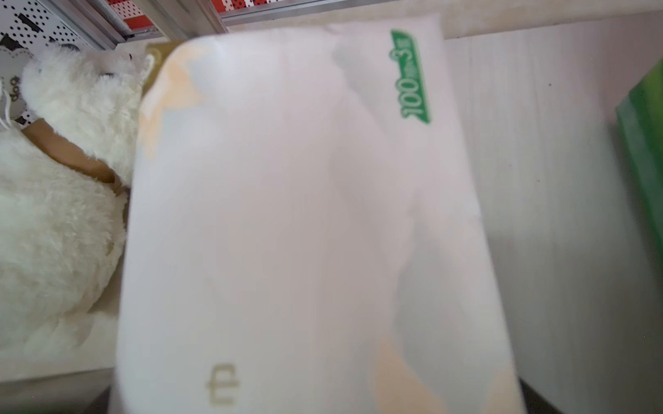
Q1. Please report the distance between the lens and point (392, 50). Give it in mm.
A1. 70 millimetres

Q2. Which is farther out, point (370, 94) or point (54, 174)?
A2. point (54, 174)

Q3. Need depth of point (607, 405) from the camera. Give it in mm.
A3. 92 millimetres

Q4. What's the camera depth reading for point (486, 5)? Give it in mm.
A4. 233 millimetres

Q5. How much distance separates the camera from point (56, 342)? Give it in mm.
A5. 172 millimetres

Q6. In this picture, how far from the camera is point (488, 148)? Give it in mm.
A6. 126 millimetres

